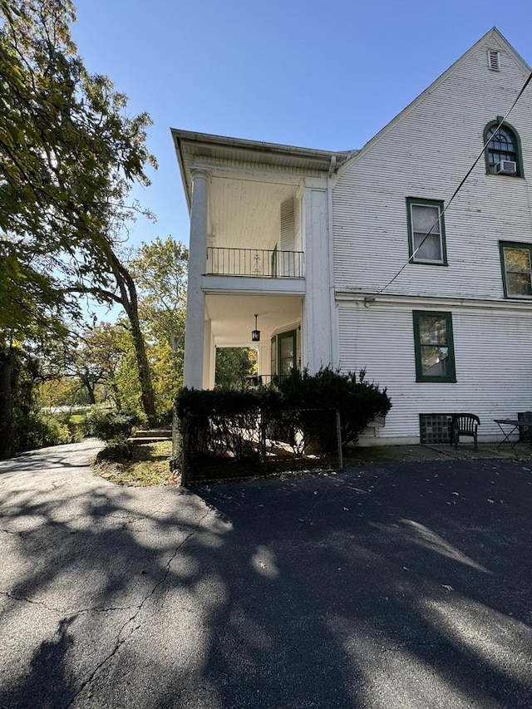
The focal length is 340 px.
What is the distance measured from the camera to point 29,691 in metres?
1.80

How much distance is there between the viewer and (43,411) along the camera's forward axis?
53.9 feet

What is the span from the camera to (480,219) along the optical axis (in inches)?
378

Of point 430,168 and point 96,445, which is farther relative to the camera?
point 96,445

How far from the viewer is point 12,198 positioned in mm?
3316

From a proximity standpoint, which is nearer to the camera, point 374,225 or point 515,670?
point 515,670

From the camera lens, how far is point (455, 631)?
2.23 meters

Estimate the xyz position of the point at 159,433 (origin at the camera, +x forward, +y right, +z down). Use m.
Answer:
(10.77, -3.42, 2.53)

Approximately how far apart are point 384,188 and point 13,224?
29.3 ft

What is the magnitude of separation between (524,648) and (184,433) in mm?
4650

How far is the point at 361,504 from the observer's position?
14.9 ft

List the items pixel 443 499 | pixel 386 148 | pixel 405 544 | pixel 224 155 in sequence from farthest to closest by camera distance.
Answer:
pixel 386 148
pixel 224 155
pixel 443 499
pixel 405 544

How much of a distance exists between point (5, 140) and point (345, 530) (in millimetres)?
5211

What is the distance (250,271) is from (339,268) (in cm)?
451

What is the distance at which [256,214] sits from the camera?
10328 mm

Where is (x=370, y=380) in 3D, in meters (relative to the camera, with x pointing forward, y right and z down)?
(8.60, 2.67, 0.66)

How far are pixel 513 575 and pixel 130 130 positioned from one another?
7.20 m

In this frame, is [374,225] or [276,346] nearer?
[374,225]

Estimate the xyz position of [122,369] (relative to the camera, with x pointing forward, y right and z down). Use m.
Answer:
(13.77, -5.87, 0.61)

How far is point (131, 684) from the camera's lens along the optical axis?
1841 mm

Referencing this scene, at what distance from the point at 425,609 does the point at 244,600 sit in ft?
4.38

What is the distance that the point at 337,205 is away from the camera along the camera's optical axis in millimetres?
9008

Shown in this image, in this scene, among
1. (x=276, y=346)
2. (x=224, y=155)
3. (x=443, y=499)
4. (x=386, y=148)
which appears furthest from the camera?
(x=276, y=346)
